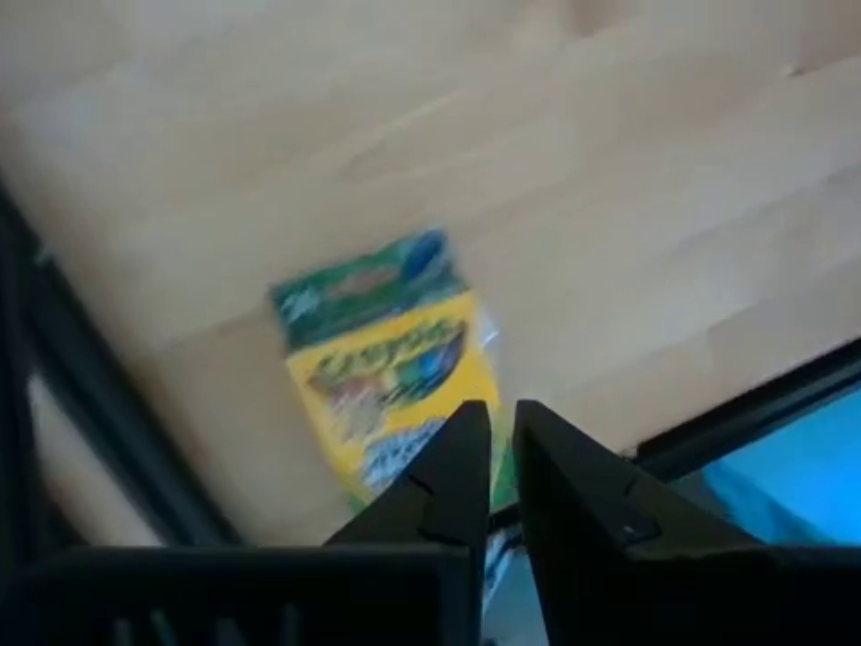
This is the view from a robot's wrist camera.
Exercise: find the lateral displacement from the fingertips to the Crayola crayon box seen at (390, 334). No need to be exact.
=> left 0.03 metres
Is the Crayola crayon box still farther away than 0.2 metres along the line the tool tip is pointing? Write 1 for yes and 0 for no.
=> 0
